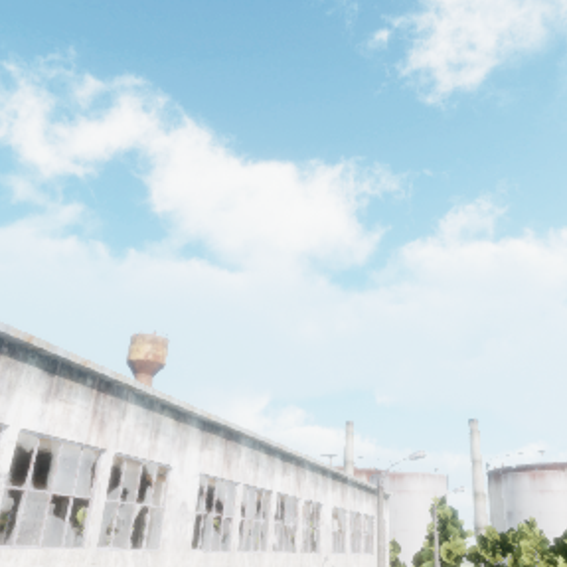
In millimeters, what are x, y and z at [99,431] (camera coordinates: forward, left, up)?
(19817, 5226, -4193)

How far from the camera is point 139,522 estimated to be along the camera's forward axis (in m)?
48.8

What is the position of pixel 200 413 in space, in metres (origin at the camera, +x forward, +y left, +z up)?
(24.72, 2.89, -4.69)

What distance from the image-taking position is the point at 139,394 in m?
21.8

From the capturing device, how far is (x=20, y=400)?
1695cm

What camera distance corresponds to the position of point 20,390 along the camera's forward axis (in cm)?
1696

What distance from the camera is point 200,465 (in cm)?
2540

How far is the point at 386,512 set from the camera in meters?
54.9

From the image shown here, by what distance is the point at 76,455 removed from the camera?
918 inches

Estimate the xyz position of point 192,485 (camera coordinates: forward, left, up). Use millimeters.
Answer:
(24755, 3136, -7236)

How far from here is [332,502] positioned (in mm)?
40957

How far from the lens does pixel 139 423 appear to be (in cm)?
2173
